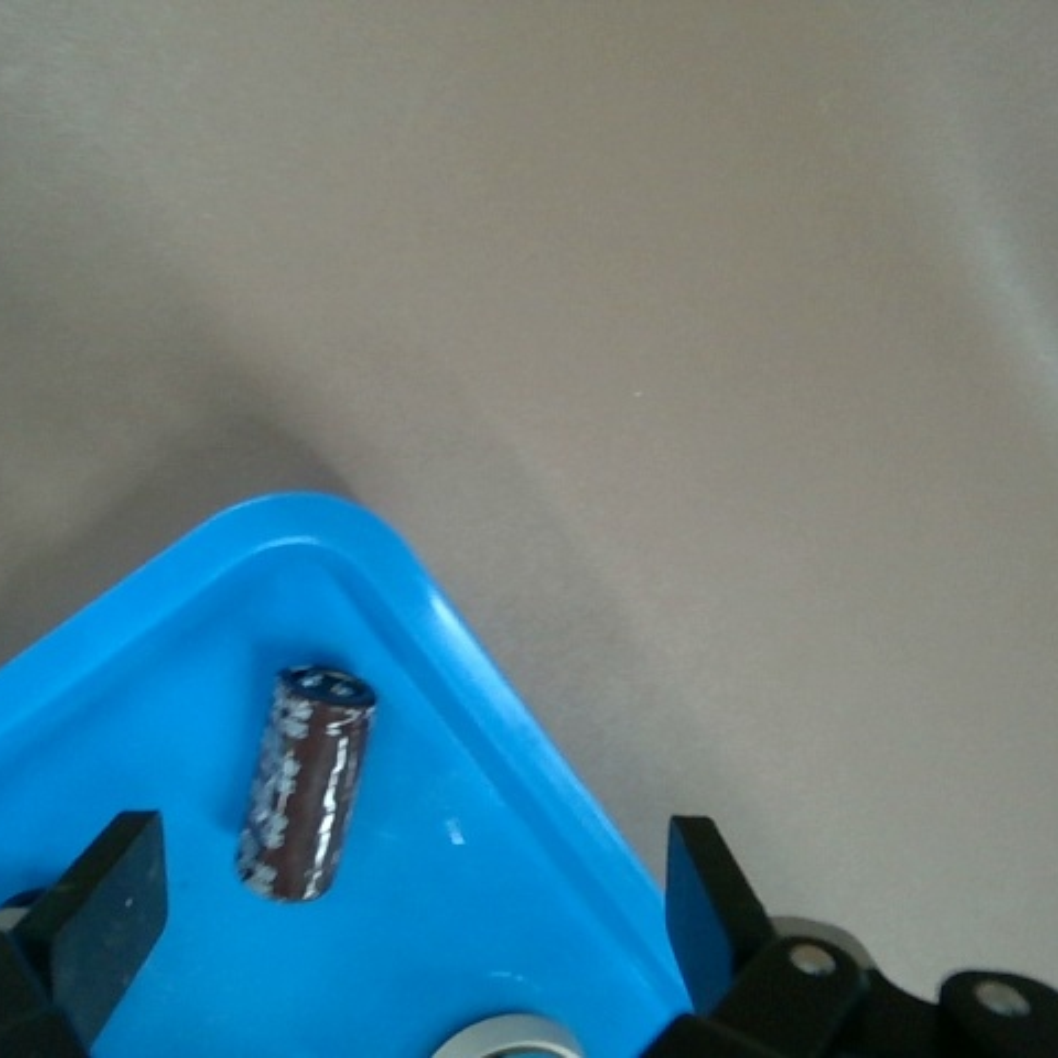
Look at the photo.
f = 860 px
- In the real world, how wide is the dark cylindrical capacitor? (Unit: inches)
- 1.1 in
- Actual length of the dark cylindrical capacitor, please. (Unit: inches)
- 2.5 in
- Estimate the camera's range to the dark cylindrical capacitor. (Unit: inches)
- 8.9 in
